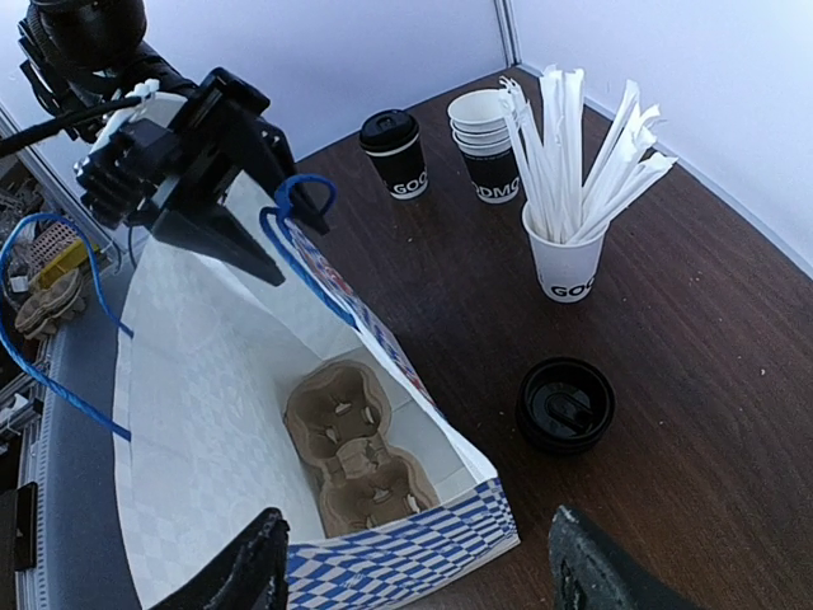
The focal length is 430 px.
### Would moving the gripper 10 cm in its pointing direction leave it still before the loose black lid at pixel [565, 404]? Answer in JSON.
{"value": true}

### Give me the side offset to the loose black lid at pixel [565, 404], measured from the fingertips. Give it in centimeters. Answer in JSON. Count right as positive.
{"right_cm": 14}

